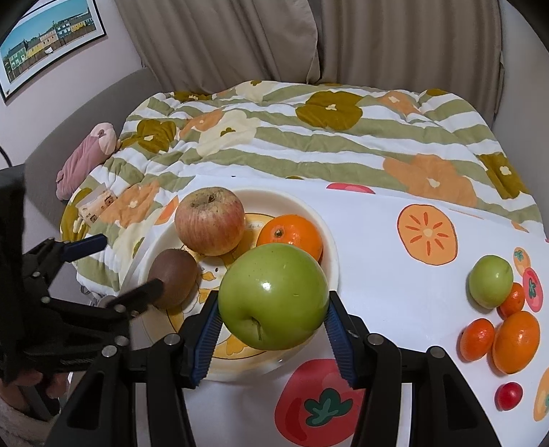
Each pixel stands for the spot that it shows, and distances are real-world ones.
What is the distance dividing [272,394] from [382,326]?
0.111 metres

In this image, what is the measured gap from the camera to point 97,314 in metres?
0.093

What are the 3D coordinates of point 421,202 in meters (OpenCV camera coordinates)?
(0.190, -0.031, 0.240)

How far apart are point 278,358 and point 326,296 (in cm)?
7.4

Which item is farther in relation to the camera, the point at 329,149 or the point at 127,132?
the point at 127,132

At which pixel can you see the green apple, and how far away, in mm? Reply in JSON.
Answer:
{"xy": [273, 296], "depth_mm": 86}

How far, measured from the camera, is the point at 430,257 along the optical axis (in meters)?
0.192

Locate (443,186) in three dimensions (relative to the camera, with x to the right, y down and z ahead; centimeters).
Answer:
(44.6, -10.6, 45.6)

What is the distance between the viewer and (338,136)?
651mm

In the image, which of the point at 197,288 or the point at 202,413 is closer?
the point at 202,413

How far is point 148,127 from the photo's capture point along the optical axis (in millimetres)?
886

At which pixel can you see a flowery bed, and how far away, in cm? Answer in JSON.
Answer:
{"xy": [306, 136], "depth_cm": 68.8}

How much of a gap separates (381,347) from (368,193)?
233 millimetres

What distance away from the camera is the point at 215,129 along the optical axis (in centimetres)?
82.4

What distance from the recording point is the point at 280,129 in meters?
0.720

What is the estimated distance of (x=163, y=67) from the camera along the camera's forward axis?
1081 millimetres

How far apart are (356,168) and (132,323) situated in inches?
22.60

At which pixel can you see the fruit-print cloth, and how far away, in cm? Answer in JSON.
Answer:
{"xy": [397, 281], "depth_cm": 18.6}

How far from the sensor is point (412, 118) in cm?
67.7

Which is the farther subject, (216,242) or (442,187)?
(442,187)
